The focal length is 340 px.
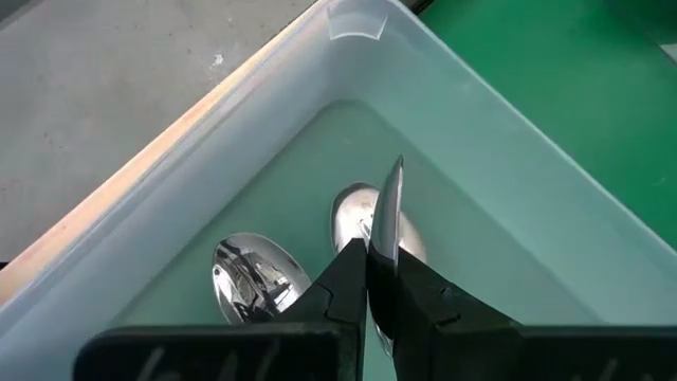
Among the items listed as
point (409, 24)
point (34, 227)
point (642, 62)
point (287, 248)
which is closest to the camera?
point (409, 24)

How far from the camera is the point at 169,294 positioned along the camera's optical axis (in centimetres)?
15.1

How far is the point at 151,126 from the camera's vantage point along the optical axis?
39.92 inches

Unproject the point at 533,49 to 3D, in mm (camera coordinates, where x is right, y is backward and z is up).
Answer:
(100, -177, 75)

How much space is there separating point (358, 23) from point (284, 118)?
0.05m

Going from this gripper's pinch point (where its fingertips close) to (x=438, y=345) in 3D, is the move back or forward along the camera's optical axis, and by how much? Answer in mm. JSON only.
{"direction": "back", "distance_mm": 54}

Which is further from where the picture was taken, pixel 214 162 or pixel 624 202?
pixel 624 202

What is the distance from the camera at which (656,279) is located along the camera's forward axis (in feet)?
0.54

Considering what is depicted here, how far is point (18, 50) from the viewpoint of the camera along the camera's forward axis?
102.6 cm

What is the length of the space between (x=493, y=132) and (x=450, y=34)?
0.184 feet

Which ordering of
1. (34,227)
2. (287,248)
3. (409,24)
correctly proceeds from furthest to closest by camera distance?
(34,227), (287,248), (409,24)

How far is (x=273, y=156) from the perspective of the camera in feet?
0.52

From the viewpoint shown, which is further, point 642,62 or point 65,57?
point 65,57

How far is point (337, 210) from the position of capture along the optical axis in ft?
0.52

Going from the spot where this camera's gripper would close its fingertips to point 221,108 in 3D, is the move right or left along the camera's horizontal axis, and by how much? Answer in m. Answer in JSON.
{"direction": "left", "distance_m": 0.046}

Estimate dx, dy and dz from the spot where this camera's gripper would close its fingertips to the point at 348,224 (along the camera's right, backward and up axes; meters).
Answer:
(-0.007, -0.044, 0.005)

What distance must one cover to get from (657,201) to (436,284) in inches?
6.66

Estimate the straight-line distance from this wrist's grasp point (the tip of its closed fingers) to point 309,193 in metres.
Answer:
0.06

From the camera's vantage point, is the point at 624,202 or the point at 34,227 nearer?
the point at 624,202

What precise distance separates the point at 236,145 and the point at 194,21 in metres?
1.14

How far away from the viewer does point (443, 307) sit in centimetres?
6.4

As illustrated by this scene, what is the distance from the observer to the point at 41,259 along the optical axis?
152 millimetres

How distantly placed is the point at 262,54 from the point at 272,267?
0.08 meters

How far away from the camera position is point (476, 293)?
0.16m

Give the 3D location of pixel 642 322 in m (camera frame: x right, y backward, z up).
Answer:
(0.144, -0.162, -0.062)

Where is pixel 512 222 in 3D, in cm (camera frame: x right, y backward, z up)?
(8.3, -16.5, -1.4)

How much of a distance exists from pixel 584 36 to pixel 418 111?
100 mm
